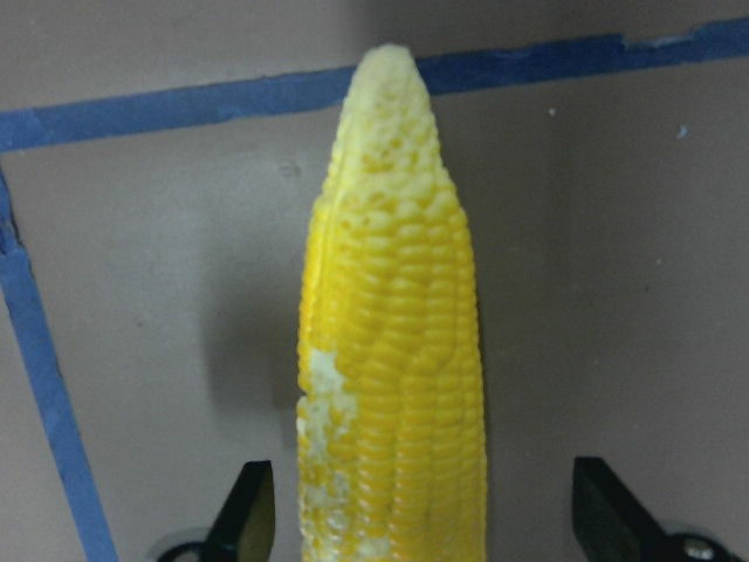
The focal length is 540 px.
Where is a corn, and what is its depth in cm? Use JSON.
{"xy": [391, 409], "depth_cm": 12.5}
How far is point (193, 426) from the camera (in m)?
0.170
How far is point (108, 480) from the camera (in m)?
0.173
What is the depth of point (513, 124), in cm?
15.1
